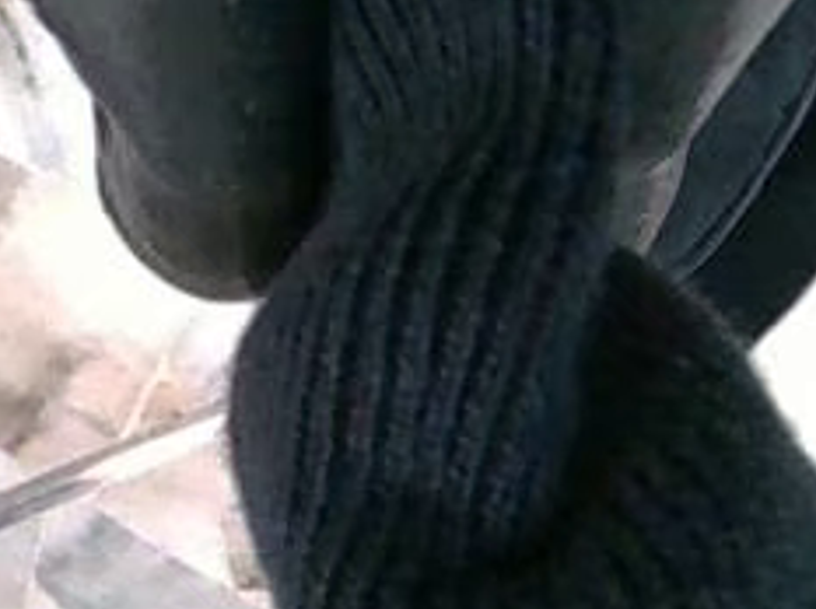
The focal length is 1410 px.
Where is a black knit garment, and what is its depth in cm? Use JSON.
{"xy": [565, 565], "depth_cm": 6.0}
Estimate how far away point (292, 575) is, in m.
0.061
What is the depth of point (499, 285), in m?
0.057
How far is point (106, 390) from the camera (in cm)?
116.8
